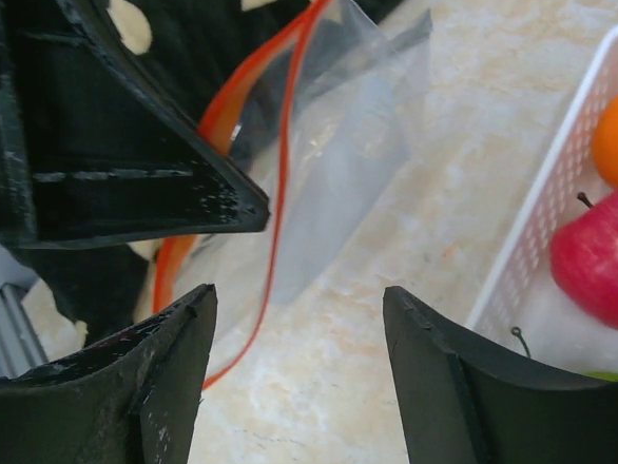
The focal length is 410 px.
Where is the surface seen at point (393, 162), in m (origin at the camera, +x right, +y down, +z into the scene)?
(0.080, -0.065, 0.390)

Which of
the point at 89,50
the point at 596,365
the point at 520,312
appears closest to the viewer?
the point at 89,50

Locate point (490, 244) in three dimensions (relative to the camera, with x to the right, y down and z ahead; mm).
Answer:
(139, 9, 314)

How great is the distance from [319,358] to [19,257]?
326 mm

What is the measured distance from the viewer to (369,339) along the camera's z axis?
1.071 ft

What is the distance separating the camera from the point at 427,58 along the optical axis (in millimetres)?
427

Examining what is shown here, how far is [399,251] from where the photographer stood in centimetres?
34.7

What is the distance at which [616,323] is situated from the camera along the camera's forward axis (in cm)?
22.3

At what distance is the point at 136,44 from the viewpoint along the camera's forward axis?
0.38 metres

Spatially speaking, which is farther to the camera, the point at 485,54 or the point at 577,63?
the point at 485,54

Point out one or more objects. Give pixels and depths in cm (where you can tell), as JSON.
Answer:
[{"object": "bag", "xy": [332, 154]}, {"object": "basket", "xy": [548, 217], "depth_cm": 25.9}]

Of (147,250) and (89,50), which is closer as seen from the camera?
(89,50)

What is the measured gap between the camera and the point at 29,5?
106 millimetres

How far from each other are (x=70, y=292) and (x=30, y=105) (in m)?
0.35

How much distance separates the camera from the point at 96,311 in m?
0.41

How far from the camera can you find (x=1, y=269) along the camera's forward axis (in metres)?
0.63

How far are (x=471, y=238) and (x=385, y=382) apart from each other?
12.9cm

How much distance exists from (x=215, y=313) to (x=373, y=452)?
20.2 centimetres
